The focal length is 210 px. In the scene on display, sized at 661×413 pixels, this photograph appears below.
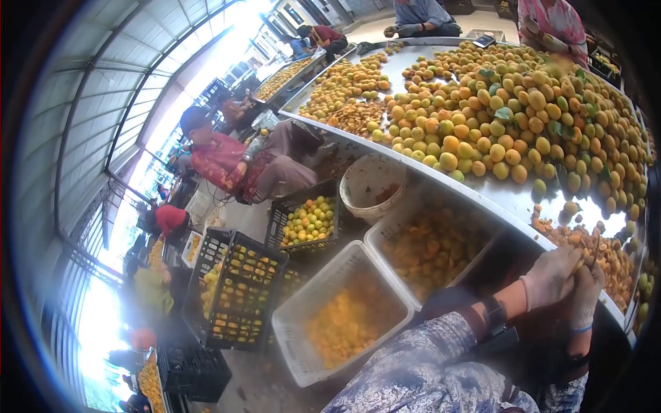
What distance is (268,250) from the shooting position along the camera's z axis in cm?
83.2

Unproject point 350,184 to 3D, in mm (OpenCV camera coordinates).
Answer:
(46, -127, 914)

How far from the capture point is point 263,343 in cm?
75.2

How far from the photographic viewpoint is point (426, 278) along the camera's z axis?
2.197 ft

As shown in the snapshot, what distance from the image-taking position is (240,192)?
45.39 inches

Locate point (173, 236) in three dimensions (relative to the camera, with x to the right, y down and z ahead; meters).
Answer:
(-2.208, 0.297, 2.162)

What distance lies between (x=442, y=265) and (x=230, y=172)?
1.145m

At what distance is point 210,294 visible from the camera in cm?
78.8

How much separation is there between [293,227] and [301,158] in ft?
2.729

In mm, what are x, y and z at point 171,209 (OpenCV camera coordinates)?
(-2039, -59, 1980)

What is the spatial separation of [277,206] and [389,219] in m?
0.698

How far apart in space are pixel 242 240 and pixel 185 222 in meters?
2.082

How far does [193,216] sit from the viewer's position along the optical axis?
2.654 meters

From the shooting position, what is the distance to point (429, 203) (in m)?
0.811

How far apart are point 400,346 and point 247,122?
2.870m

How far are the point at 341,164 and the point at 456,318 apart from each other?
1303 millimetres

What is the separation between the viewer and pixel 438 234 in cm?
73.5

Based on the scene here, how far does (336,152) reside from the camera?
1.528 metres
